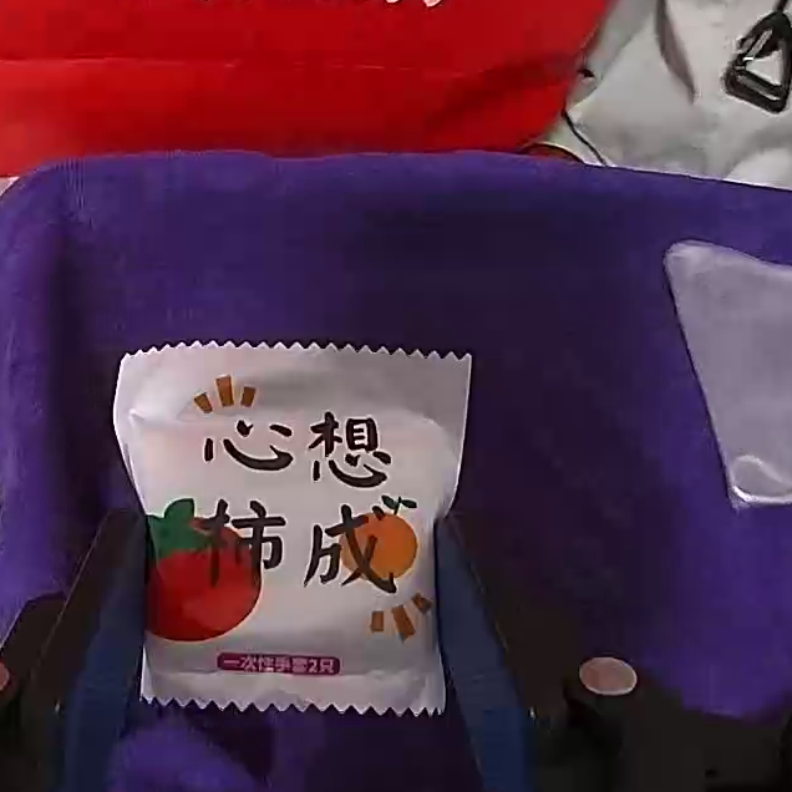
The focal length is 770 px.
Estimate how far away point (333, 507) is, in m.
0.12
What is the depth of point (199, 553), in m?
0.12
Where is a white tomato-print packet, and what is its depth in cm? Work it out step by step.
Location: (293, 475)
Opposite edges: (280, 707), (293, 346)
Apparent size = sqrt((293 - 280)^2 + (707 - 346)^2) = 361 px
Physical size ≈ 6.1 cm
Depth = focal length * physical size / apparent size = 770 * 6.1 / 361 = 13.0 cm
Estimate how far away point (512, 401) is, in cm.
22.9
